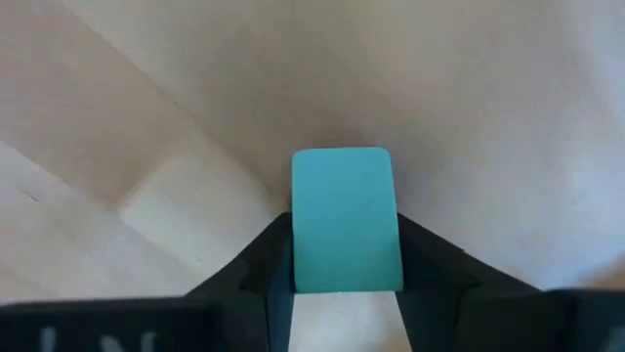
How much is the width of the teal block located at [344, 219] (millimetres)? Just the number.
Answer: 29
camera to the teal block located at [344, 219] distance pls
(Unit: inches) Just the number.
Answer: 3.4
